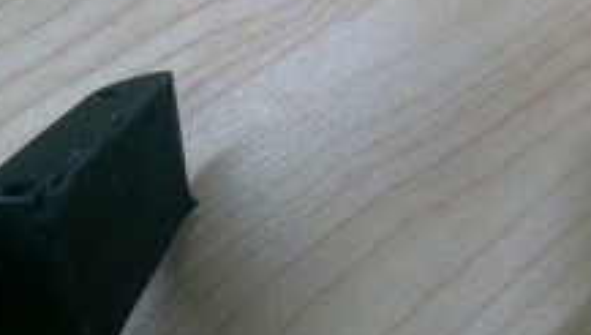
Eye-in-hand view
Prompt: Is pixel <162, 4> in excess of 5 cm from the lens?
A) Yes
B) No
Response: A

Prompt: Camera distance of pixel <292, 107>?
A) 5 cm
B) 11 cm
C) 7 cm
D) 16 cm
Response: B

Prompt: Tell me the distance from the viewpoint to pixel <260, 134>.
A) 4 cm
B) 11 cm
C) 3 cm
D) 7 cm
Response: B

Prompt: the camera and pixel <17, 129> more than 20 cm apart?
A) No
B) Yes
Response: A

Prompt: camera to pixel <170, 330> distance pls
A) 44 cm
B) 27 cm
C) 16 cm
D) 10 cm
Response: D

